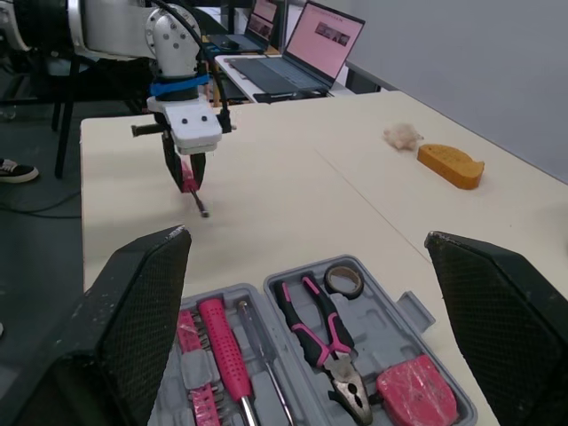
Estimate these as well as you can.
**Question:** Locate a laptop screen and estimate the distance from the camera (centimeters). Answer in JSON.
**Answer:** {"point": [332, 37], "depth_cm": 122}

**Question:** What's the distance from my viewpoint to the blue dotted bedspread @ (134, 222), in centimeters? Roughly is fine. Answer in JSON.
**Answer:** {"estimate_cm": null}

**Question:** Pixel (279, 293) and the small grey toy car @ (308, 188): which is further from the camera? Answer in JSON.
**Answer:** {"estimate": null}

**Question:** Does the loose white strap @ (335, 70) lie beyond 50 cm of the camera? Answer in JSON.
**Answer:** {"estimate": null}

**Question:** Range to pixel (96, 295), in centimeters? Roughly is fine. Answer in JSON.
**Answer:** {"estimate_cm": 6}

